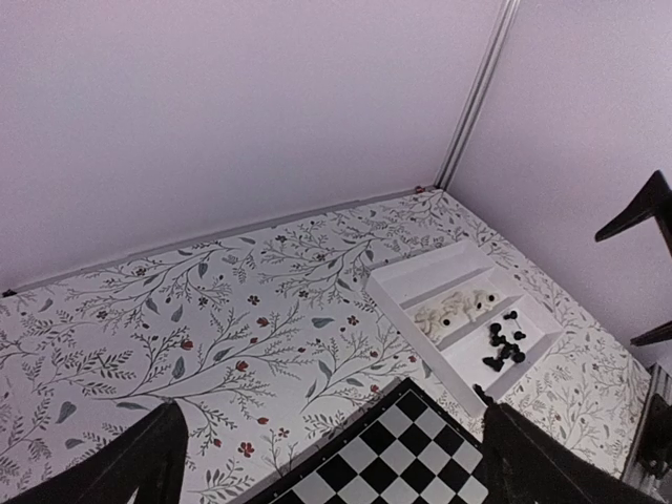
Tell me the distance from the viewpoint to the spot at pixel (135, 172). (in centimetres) I'd estimate 43.7 cm.
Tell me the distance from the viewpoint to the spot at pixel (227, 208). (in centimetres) 58.2 cm, roughly.
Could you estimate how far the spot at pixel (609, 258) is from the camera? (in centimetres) Close to 62.3 cm.
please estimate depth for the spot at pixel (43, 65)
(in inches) Approximately 10.7 in.
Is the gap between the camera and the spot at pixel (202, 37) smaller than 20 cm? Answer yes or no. no
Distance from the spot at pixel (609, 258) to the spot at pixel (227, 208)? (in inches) My estimate is 31.0 in.
